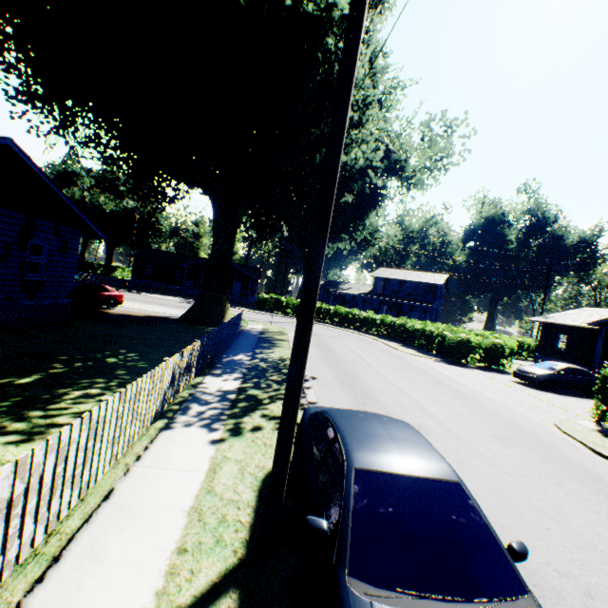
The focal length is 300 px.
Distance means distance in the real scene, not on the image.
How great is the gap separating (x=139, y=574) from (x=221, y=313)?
1835cm

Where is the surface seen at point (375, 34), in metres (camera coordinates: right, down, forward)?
(2.93, -11.00, 12.41)

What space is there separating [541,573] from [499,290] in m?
86.5

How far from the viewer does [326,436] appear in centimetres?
416

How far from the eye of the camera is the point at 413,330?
29.1 meters

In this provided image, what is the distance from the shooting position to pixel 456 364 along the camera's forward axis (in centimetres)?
2222

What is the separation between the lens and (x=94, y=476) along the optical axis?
435 centimetres

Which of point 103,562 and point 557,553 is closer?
point 103,562

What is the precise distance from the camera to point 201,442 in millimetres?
5926

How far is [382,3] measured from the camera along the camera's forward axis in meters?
19.5

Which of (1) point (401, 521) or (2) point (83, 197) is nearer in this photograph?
(1) point (401, 521)

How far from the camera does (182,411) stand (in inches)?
279

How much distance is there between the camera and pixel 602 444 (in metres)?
9.76

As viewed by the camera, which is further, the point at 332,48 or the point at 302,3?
the point at 332,48

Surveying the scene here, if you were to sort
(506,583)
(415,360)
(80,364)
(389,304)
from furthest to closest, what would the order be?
(389,304), (415,360), (80,364), (506,583)

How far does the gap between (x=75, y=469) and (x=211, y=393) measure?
463 cm

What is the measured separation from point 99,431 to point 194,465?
1650 mm

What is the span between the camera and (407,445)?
3.81 metres

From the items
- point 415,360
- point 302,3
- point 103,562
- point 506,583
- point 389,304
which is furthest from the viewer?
point 389,304

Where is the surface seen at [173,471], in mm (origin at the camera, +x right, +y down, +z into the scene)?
(-2112, 2710, 4914)

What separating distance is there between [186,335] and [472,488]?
14145 millimetres

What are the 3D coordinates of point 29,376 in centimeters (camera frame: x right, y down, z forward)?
(-706, 187, 783)

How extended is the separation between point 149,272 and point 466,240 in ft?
232
